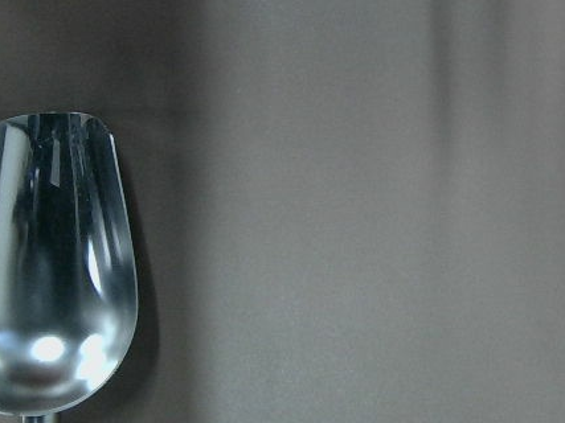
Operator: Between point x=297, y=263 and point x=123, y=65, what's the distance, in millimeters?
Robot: That's roughly 139 mm.
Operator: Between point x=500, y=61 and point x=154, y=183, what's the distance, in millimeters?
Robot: That's roughly 197 mm.
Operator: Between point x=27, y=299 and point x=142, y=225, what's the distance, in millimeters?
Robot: That's roughly 66 mm.
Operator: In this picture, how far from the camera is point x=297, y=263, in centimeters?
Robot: Depth: 33.4 cm.
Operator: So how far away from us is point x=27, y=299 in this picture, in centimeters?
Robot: 30.8 cm or so.
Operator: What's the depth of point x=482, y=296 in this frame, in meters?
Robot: Estimated at 0.331 m.
